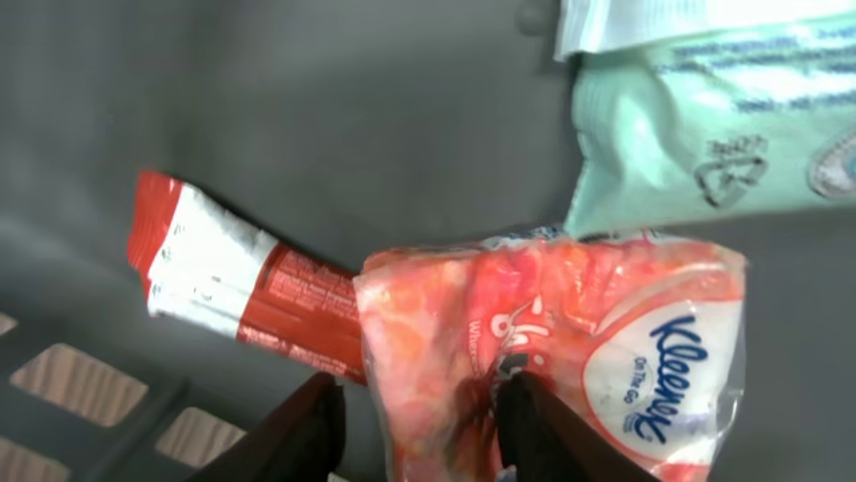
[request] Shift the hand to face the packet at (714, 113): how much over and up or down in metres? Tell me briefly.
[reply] Shift it 0.042 m right and 0.062 m up.
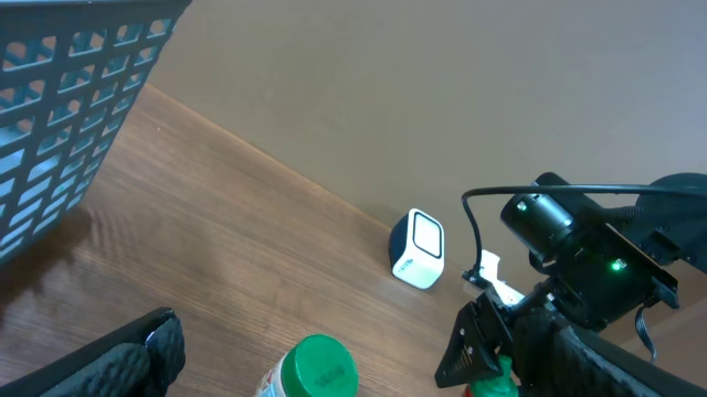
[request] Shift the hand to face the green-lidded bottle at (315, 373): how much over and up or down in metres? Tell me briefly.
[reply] Shift it 0.023 m left and 0.116 m down.
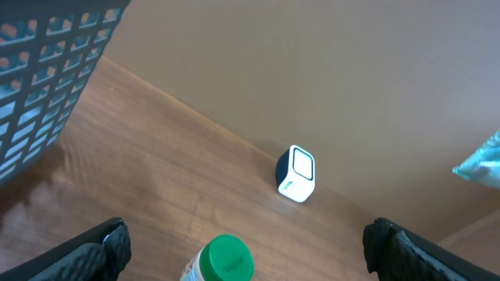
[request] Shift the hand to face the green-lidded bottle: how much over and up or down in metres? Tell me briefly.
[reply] Shift it 0.022 m left and 0.111 m down.
